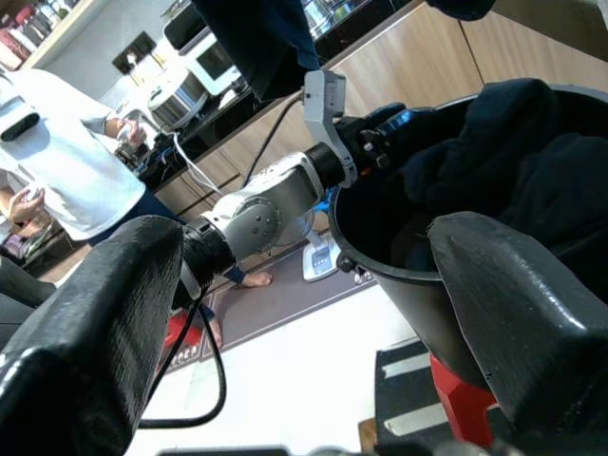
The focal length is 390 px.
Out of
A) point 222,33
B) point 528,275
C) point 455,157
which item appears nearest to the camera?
point 528,275

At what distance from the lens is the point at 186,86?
1.507 meters

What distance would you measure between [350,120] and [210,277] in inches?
8.39

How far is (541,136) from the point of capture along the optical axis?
33.2cm

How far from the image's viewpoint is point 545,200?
0.278 meters

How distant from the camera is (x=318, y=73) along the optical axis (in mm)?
364

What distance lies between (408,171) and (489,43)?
946 millimetres

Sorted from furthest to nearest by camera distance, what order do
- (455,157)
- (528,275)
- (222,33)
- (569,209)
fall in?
(222,33)
(455,157)
(569,209)
(528,275)

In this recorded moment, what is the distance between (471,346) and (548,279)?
1.27 inches

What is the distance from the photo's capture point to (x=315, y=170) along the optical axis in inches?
14.49

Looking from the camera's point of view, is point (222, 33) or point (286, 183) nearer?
point (286, 183)

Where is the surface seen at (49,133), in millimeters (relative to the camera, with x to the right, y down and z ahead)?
(-921, -321, 1389)

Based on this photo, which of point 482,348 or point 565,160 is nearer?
point 482,348

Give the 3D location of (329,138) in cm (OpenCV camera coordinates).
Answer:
(2.8, -8.1, 36.9)

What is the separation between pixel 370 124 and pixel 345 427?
0.842m

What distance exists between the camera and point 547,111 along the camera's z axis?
0.334 metres

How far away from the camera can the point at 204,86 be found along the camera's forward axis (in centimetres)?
153.1

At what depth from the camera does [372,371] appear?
39.54 inches

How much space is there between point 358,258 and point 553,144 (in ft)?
0.591

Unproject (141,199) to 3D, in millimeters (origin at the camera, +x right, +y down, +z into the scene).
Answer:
(-663, -86, 1575)

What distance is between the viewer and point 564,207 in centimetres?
26.6

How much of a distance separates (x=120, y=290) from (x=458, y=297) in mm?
74
